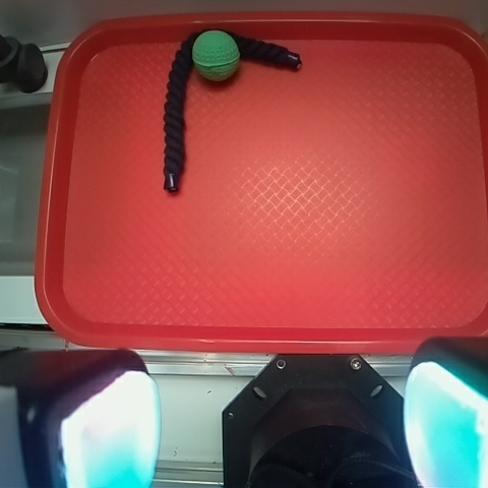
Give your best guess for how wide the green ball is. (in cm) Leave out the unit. 4.4
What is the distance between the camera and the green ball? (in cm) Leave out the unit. 30.0
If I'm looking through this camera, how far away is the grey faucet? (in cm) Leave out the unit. 29.3
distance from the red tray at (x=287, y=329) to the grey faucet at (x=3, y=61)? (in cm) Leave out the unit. 37.1
